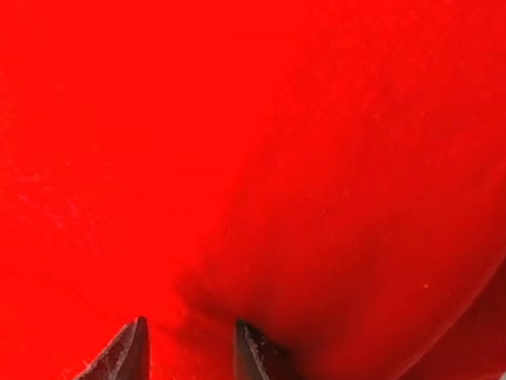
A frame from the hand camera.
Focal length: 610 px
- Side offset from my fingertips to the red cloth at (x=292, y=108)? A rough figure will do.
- 20 mm right
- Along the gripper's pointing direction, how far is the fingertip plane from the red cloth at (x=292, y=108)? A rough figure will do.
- 18 mm
